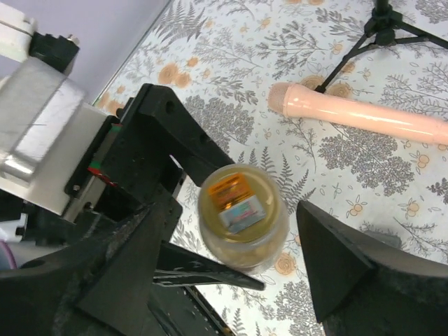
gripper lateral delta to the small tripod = 18.4 cm right
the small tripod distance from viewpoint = 35.5 cm
